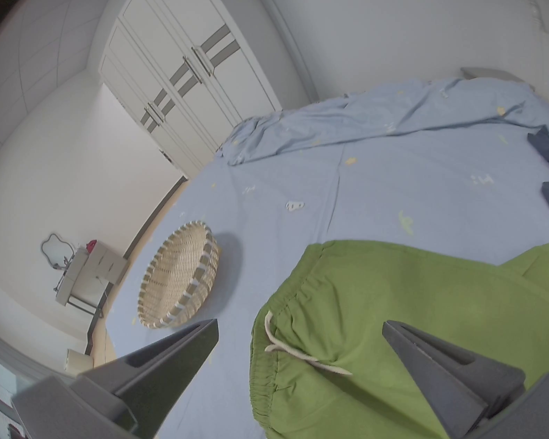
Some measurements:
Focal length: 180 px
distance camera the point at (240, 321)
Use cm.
Estimated at 30.0 cm.

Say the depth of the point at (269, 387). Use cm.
The point at (269, 387) sits about 16.7 cm away.

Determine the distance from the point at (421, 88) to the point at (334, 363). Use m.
I get 0.745 m.

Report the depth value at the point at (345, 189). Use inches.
I'd say 14.6 in.

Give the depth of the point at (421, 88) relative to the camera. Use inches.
Roughly 15.3 in from the viewpoint.

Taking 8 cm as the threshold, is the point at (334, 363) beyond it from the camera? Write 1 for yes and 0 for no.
1

